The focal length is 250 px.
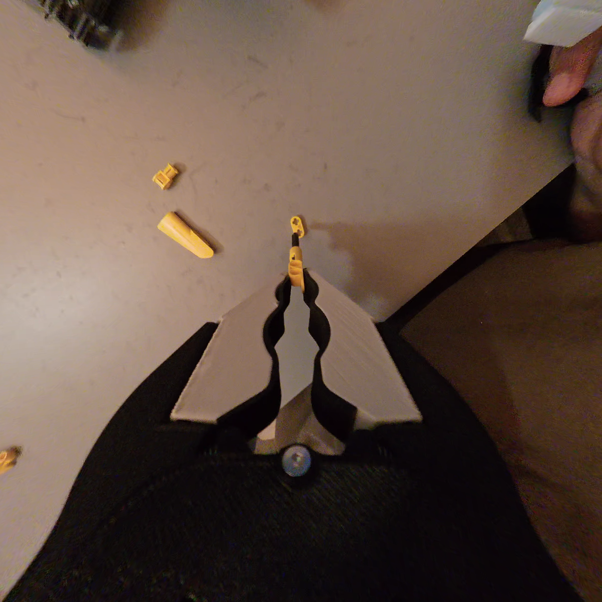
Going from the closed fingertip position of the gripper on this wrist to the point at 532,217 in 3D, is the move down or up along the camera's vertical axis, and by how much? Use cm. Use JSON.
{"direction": "up", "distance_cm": 5.7}

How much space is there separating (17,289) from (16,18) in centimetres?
15.6

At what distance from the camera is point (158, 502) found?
0.151 ft

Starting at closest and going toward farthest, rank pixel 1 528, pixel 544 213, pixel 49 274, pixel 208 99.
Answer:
pixel 208 99 → pixel 49 274 → pixel 544 213 → pixel 1 528

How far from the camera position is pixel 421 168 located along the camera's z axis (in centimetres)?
18.2

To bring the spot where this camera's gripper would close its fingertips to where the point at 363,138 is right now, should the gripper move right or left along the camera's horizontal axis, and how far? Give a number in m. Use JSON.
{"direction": "right", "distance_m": 0.042}

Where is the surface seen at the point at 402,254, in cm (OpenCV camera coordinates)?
(8.0, -3.7, 20.1)

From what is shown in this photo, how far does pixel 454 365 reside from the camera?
162mm

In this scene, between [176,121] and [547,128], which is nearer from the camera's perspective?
[176,121]

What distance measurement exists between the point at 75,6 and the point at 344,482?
21.4cm

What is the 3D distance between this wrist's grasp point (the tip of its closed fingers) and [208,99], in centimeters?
12.4

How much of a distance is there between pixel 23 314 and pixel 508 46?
37.8 centimetres

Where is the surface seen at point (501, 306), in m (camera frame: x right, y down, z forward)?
(0.129, 0.004, 0.162)

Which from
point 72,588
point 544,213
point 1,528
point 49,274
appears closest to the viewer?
point 72,588

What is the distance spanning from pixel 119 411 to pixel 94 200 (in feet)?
0.536

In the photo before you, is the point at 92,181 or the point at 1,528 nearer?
the point at 92,181

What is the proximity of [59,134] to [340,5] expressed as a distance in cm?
18.4

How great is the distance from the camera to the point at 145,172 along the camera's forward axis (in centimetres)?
16.4

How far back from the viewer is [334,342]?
3.44 inches

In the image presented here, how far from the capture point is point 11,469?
0.739ft

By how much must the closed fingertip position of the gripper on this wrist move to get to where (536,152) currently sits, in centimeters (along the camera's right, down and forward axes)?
(17.3, -9.5, 3.3)

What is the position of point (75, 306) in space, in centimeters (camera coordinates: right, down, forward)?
(-16.6, 0.4, 18.6)

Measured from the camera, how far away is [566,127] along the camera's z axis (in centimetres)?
18.3

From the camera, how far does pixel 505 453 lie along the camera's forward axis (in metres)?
0.126

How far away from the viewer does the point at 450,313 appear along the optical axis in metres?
0.182

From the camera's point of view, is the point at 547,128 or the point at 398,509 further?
the point at 547,128

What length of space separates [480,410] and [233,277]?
0.181 m
